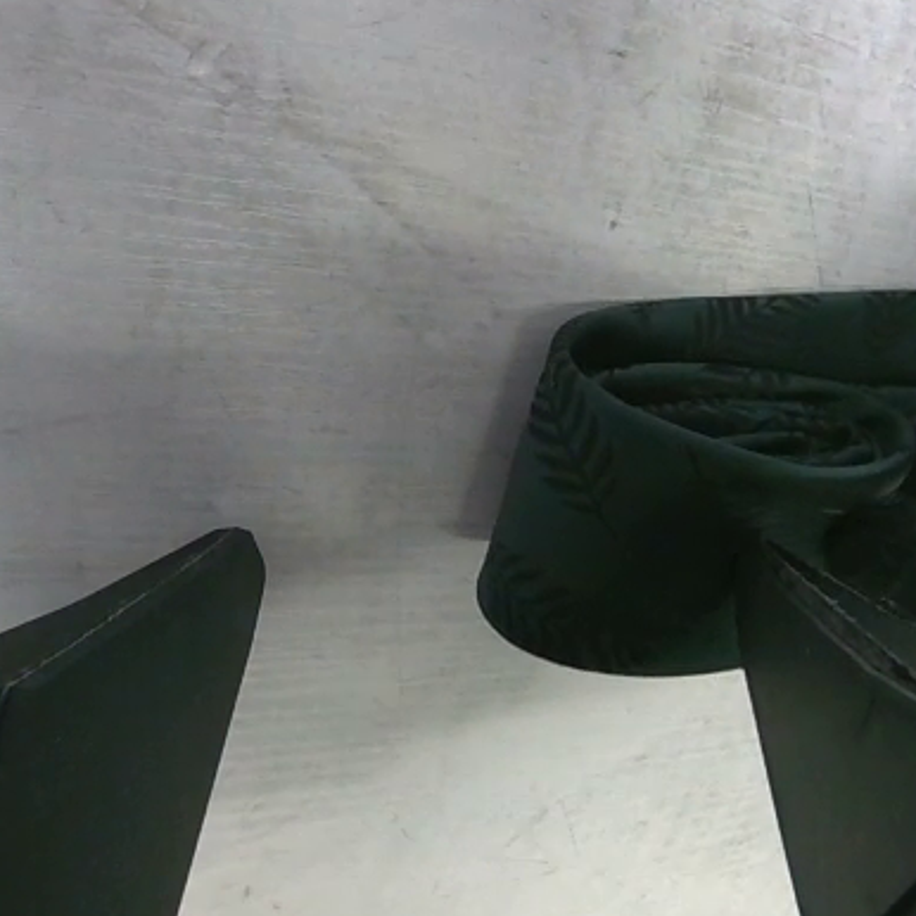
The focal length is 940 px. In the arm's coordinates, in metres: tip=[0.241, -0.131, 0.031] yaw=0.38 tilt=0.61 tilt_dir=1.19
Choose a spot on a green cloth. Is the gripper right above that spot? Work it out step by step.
Green cloth: at (727, 468)
Spot straight below the gripper: (488, 551)
Offset right in the picture: about 0.029 m
Offset up in the picture: about 0.019 m
Picture right, in the arm's axes = (cos(yaw), sin(yaw)) = (cos(0.38), sin(0.38)) = (0.929, 0.371)
Picture up, in the arm's axes = (-sin(yaw), cos(yaw)) = (-0.371, 0.929)
Move = offset right * picture right + offset up * picture up = 0.029 * (0.929, 0.371) + 0.019 * (-0.371, 0.929) = (0.020, 0.028) m
Goal = tip + move = (0.241, -0.131) + (0.020, 0.028) = (0.261, -0.103) m
Distance to move = sqrt(0.020^2 + 0.028^2) = 0.034 m
Lined up (within 0.02 m)? 0.034 >= 0.02, so no
